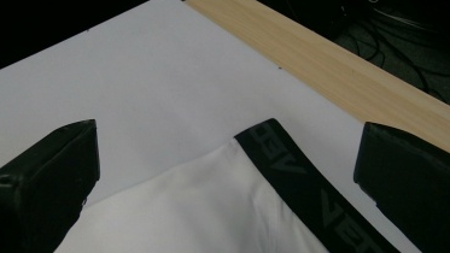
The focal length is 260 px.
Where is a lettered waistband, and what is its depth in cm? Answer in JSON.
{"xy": [296, 169], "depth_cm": 19.3}
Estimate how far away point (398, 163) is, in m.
0.072
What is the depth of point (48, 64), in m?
0.291
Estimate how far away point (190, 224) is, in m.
0.178
